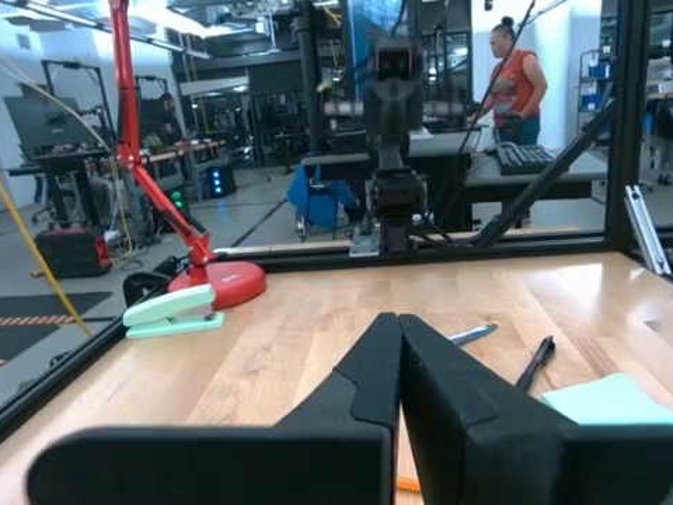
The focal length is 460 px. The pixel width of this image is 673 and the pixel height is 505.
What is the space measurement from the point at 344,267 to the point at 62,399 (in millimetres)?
446

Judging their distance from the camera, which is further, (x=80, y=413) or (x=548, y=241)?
(x=548, y=241)

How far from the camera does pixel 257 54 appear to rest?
4592 mm

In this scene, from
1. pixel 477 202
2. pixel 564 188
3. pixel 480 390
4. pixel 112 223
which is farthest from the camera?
pixel 112 223

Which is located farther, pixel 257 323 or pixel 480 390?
pixel 257 323

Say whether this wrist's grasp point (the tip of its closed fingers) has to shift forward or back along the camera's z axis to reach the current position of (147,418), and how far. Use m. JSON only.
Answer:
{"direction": "forward", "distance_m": 0.318}

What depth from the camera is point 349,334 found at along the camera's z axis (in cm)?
54.5

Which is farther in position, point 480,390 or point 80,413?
point 80,413

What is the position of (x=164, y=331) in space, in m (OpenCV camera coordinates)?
(-0.222, 0.103, 0.598)

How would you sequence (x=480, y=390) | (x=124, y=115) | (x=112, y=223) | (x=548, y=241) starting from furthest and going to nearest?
(x=112, y=223) > (x=548, y=241) > (x=124, y=115) > (x=480, y=390)

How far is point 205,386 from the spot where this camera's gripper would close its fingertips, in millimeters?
408

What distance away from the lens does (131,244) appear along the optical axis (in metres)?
4.250

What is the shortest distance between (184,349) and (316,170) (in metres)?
0.797

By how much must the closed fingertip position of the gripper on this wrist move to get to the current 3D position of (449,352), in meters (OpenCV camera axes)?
(0.005, -0.002, -0.027)

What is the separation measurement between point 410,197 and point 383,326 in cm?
65.9

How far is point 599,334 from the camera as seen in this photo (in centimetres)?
47.8

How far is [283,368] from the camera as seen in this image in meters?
0.486

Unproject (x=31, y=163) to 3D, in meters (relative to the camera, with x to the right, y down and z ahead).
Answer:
(-2.604, -0.761, 3.985)

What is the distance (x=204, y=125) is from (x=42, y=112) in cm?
140.8

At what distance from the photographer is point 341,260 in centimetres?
78.1

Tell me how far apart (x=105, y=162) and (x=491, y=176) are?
4156mm

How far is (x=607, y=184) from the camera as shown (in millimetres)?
710

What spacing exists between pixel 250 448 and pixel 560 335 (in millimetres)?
521

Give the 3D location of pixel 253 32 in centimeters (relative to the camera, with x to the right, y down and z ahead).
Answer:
(-82.9, -219.5, 458.5)

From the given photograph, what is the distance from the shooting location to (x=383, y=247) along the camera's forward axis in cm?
78.7

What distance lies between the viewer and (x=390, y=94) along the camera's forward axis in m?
0.555

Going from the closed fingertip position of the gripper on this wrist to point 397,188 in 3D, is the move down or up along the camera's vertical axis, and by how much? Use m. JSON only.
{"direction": "up", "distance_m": 0.123}
